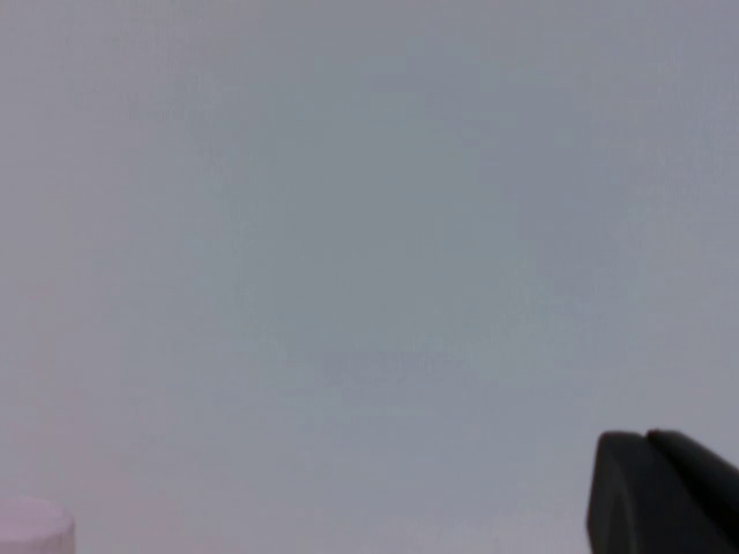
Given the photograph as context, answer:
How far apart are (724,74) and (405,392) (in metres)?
0.313

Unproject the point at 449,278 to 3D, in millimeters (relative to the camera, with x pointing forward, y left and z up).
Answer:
(511, -65, 5)

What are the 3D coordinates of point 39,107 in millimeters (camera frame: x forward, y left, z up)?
(516, 235, 131)

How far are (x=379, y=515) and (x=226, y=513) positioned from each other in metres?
0.122

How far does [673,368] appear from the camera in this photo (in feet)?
1.674

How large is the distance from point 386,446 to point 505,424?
0.092m

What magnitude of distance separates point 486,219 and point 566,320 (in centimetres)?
9.4

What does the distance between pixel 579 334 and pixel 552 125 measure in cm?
15.2

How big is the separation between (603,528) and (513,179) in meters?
0.409

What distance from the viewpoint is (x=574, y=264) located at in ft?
1.649

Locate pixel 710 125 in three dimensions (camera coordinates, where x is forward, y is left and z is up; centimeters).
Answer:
(47.9, -23.8, 11.0)

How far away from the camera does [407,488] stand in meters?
0.545

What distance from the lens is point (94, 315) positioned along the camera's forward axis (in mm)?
544

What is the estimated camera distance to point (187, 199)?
517 millimetres

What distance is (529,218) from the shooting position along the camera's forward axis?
0.499m

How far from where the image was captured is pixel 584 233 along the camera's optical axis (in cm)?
49.8

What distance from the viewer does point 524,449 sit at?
1.741 feet

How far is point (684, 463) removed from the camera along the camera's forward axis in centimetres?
9.9
